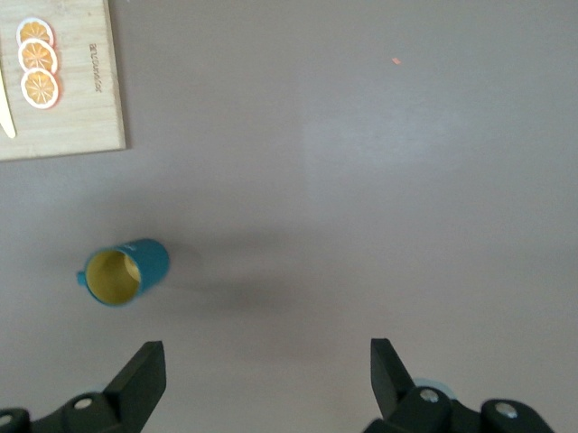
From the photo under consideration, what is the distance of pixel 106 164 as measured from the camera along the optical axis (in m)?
0.539

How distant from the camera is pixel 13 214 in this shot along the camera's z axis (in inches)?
22.05

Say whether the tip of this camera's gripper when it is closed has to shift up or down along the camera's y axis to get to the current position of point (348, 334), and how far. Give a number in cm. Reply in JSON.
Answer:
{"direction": "down", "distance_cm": 12.2}

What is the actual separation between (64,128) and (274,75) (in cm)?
32.0

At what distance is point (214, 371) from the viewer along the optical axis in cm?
56.7

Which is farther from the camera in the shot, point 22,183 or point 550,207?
point 22,183

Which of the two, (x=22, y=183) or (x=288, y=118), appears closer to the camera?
(x=288, y=118)

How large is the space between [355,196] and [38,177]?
49.8 cm

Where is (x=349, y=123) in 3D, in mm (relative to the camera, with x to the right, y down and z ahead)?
(85, -138, 507)

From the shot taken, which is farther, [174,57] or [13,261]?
[13,261]

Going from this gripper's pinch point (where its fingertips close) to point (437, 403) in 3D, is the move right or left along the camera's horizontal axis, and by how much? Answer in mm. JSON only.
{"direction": "right", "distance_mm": 53}

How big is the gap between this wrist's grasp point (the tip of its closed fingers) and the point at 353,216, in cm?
37.8

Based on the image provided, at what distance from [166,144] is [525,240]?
0.552 meters

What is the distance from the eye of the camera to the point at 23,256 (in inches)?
22.34

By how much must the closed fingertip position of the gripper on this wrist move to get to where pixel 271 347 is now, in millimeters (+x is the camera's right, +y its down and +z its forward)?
(-21, 147, 392)

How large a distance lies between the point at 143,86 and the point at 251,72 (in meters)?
0.166

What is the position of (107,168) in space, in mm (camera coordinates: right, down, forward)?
(-285, -77, 540)

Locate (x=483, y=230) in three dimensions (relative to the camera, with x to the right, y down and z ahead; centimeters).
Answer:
(28.3, 1.8, 51.1)

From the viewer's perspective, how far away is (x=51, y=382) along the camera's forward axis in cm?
59.1

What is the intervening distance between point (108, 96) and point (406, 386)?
0.547m

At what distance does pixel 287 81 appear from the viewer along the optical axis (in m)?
0.506

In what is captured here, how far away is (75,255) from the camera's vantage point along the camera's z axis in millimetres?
561

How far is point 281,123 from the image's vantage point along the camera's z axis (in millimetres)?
514

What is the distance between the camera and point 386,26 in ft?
1.601

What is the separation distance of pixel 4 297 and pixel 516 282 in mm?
818
